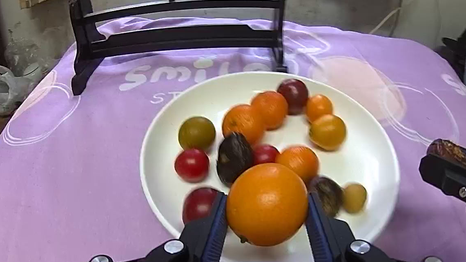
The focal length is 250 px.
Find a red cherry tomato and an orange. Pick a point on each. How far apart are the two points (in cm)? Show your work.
Red cherry tomato: at (191, 165), depth ≈ 21.8 cm
Orange: at (268, 198), depth ≈ 10.1 cm
Gap across the image ≈ 6.8 cm
Depth gap = 21.8 − 10.1 = 11.7 cm
Straight-line distance = √(gap across the image² + depth gap²) = √(6.8² + 11.7²) = 13.5 cm
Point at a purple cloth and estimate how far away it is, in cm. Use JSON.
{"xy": [57, 196], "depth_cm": 19.8}
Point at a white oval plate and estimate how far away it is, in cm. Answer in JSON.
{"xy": [366, 159], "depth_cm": 26.3}
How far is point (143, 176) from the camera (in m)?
0.198
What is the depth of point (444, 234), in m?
0.208
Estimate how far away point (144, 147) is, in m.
0.221
